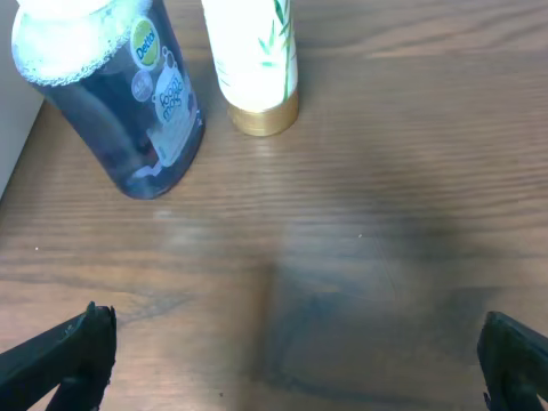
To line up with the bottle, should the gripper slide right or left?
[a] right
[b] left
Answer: b
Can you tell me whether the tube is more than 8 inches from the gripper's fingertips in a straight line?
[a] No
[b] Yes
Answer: a
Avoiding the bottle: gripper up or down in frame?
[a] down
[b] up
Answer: a
